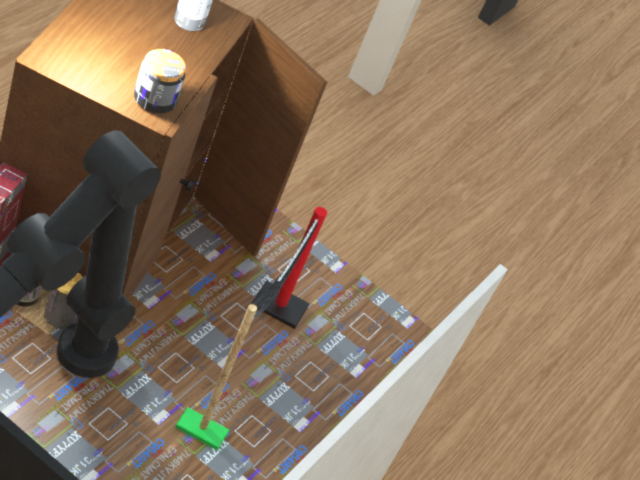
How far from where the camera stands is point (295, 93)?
9.663 ft

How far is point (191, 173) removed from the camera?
10.759 feet

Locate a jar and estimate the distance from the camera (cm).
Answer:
(160, 81), 261.0 cm

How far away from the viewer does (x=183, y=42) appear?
283.2 centimetres

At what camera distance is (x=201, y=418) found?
289.6 centimetres

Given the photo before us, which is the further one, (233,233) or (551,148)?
(551,148)

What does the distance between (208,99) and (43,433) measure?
73.5cm

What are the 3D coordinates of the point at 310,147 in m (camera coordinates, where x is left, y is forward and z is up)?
(0.030, 4.488, 0.294)

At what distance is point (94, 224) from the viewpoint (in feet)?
8.173

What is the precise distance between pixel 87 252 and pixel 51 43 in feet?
1.479

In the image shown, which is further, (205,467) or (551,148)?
(551,148)

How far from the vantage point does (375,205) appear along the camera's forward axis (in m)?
4.398

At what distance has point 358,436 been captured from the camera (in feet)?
9.263

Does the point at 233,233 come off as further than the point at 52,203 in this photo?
Yes

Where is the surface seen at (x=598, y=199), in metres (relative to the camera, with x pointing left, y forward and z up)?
(-0.935, 4.746, 0.136)

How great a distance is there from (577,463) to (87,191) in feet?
6.499

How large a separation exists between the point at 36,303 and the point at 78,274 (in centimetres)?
14.0

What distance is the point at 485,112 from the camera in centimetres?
487.9
